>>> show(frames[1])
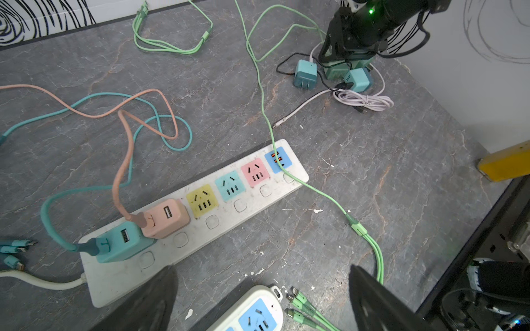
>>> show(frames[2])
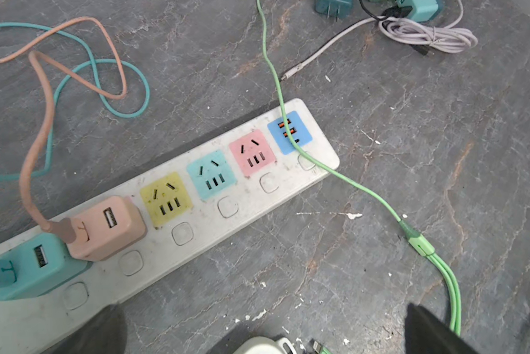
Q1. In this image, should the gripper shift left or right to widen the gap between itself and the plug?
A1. right

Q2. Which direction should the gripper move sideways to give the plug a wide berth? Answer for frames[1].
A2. right

